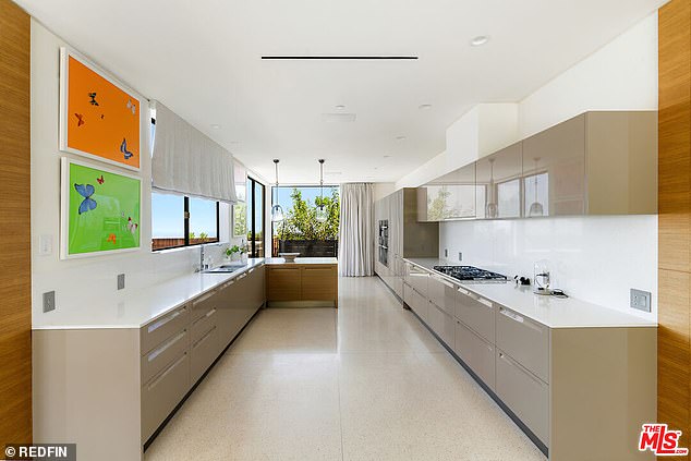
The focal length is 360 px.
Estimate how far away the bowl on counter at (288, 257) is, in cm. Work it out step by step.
Endpoints: (279, 255), (299, 254)
Physical size ≈ 35.8 cm
Size in pixels = √((299 − 279)² + (255 − 254)²) = 20 px
Distance from the camera = focal length × physical size / size in pixels = 360 × 35.8 / 20 = 644.4 cm
